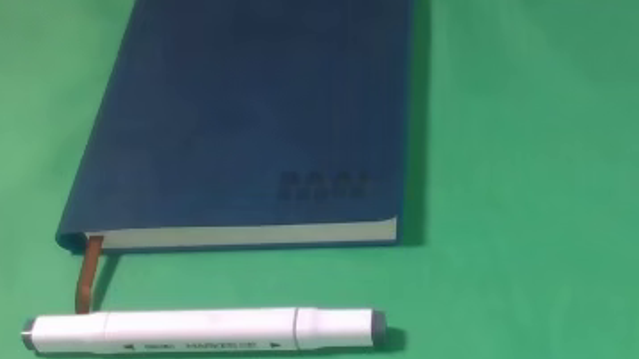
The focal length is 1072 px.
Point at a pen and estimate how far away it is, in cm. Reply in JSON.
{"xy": [204, 331], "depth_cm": 44.5}
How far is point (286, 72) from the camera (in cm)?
55.9
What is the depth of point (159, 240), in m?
0.49
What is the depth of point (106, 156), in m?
0.53
